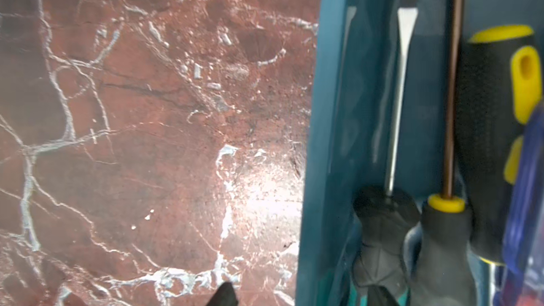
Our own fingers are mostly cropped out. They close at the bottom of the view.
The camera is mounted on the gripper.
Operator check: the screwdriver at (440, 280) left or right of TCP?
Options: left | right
right

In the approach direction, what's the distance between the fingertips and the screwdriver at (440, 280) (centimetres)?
1.5 centimetres

